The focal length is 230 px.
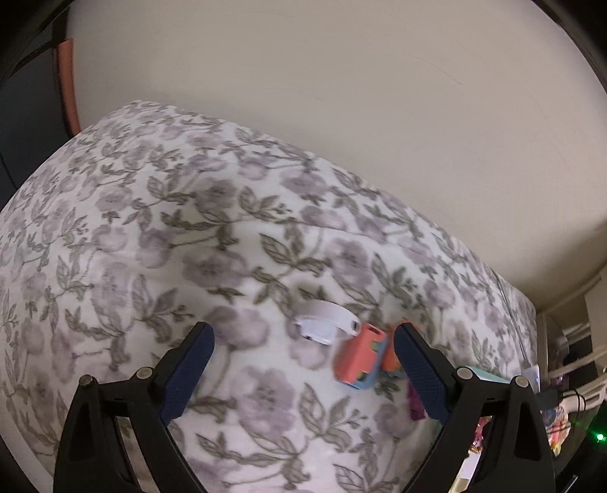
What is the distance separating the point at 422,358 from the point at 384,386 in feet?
0.601

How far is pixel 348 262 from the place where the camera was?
11.69 inches

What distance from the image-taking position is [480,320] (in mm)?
307

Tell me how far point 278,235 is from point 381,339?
0.576 feet

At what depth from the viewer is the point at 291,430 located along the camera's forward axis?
18.3cm

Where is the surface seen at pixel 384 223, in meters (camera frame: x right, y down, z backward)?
(0.131, -0.060, -0.353)

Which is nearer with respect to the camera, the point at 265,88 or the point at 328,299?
the point at 328,299

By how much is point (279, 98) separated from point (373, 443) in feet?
1.782

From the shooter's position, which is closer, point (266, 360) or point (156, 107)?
point (266, 360)

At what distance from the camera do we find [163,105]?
1.368 ft

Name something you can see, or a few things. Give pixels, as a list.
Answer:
- white case [326, 322]

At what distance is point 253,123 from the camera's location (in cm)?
41.5

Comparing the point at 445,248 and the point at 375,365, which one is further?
the point at 445,248

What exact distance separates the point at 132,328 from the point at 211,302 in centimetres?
9.5

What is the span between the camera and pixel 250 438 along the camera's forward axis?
6.70 inches

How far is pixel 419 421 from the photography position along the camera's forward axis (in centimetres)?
20.8

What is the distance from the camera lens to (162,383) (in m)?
0.062

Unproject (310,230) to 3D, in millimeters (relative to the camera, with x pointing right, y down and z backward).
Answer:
(10, -40, -308)
